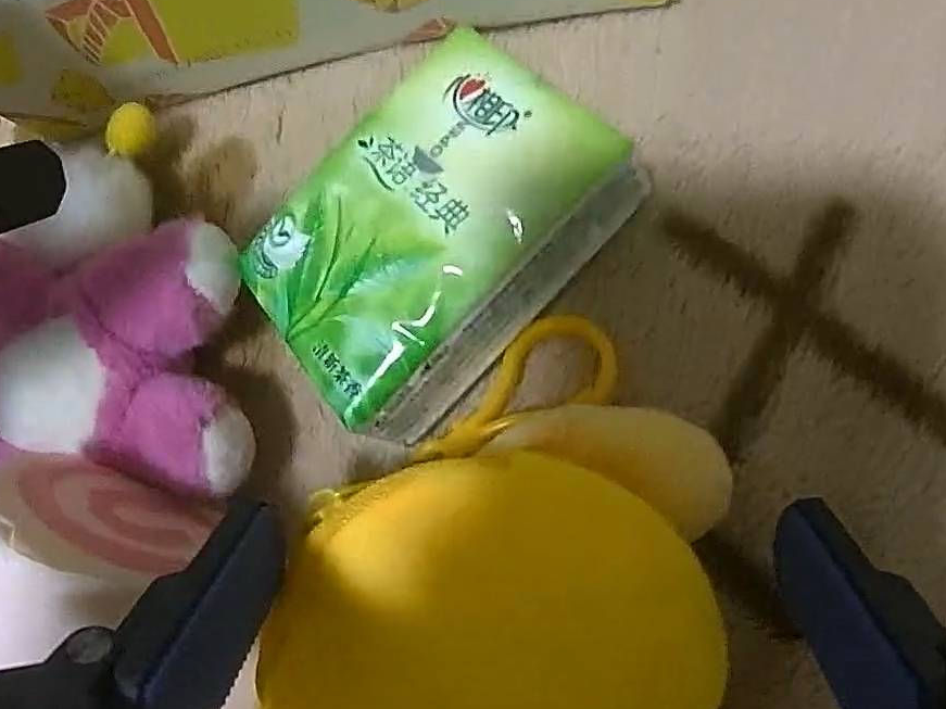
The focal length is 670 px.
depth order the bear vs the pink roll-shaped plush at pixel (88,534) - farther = The bear.
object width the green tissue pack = 7.4 centimeters.
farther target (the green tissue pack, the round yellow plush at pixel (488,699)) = The green tissue pack.
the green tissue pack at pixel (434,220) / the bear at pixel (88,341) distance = 9.3 centimeters.
